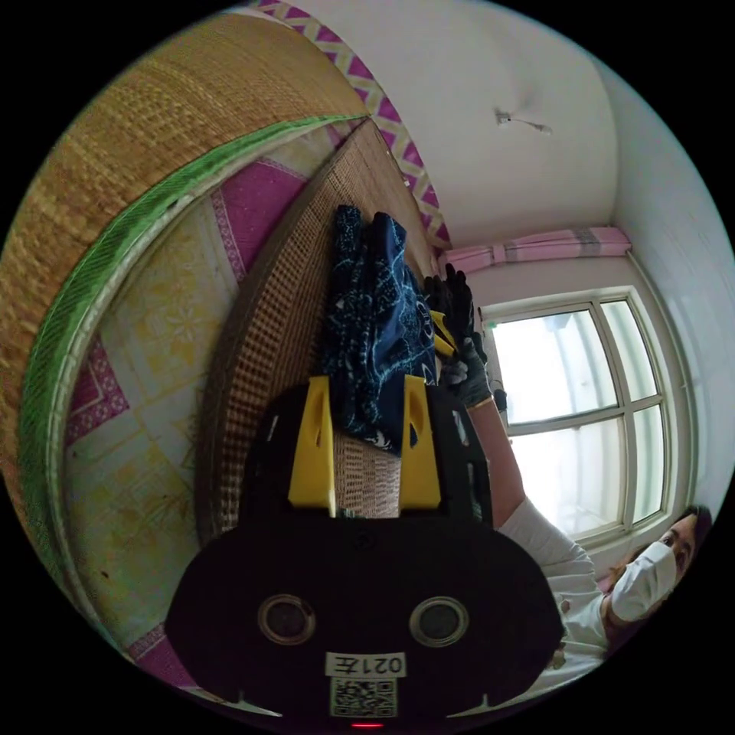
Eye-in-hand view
Q1. Please tell me the depth of point x=475, y=284 as seen from the camera.
A1. Approx. 5.6 ft.

Q2. What's the range from the camera to point x=534, y=230?
A2. Approx. 4.7 ft.

Q3. Camera distance of point x=554, y=402?
A3. Approx. 4.2 ft.

Q4. Tell me the distance between point x=542, y=278 and point x=475, y=284.
A4. Approx. 2.1 ft.

Q5. Which object has the greater depth, point x=234, y=424 or point x=531, y=427?
A5. Point x=531, y=427.

Q6. Which is closest to the camera between point x=542, y=278 and point x=211, y=520?
A6. Point x=211, y=520.

